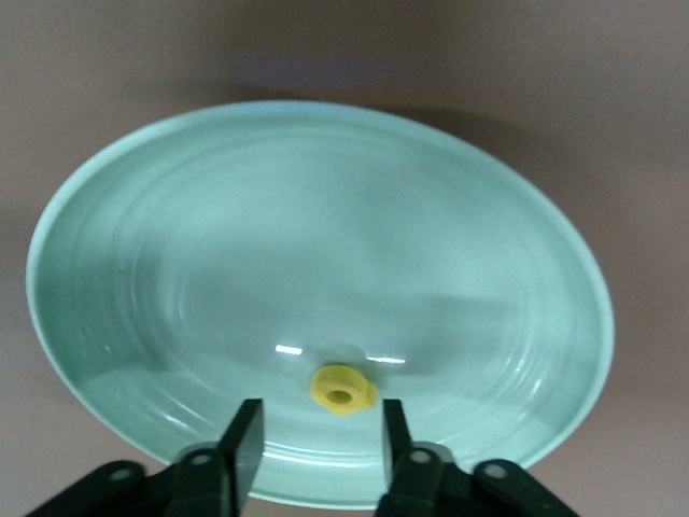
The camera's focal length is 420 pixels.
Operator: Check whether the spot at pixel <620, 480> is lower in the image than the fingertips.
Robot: Yes.
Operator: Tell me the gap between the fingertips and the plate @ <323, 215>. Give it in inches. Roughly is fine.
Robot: My estimate: 3 in.
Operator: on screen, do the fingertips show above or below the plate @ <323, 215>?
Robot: The fingertips appear below the plate @ <323, 215> in the image.
